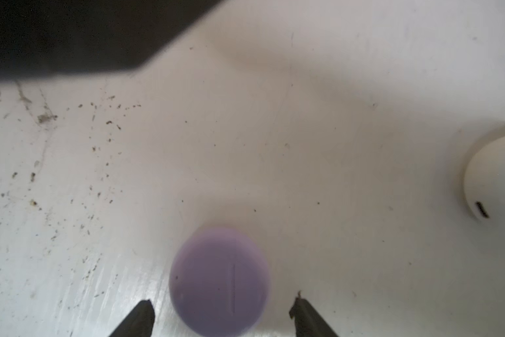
tip-to-round lavender charging case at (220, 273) offset: Right by 0.0 cm, up by 0.9 cm, forward by 1.2 cm.
